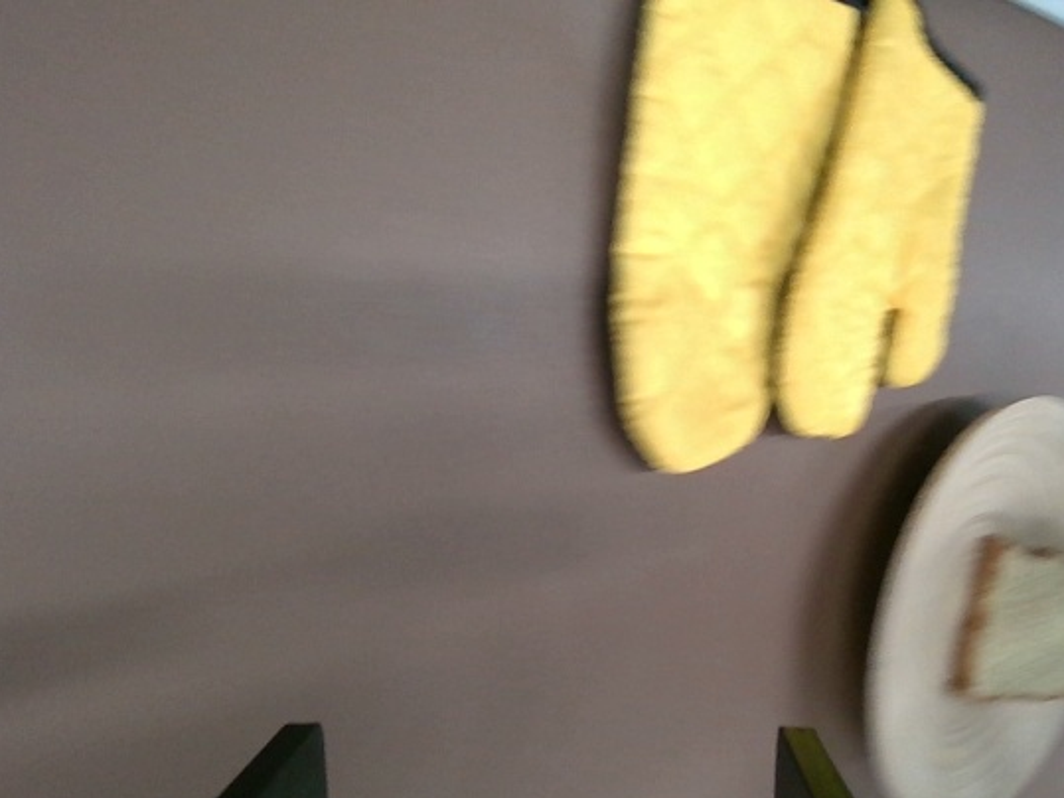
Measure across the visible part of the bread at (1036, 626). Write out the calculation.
Actual size: about 11.6 cm
Opposite edges: (1021, 697), (1052, 552)
Size in the image = sqrt((1052 - 1021)^2 + (697 - 552)^2) = 148 px
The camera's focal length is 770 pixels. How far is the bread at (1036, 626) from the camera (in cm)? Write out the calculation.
Depth = focal length * actual size / size in the image = 770 * 11.6 / 148 = 60.4 cm
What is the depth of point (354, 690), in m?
0.291
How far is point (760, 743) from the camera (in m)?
0.446
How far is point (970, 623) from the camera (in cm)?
55.4
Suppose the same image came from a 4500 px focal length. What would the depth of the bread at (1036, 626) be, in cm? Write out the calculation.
Depth = focal length * actual size / size in the image = 4500 * 11.6 / 148 = 352.7 cm
